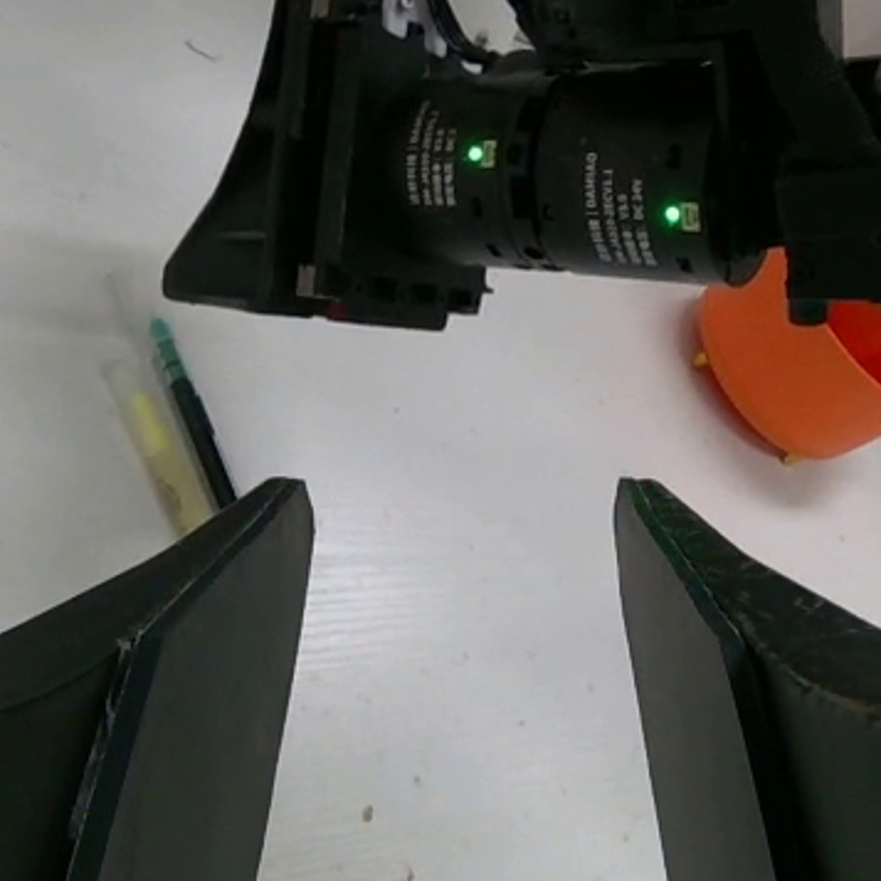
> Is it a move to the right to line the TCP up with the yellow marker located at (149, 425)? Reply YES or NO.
NO
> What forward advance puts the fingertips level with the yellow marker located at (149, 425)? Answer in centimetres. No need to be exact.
Close to 14 centimetres.
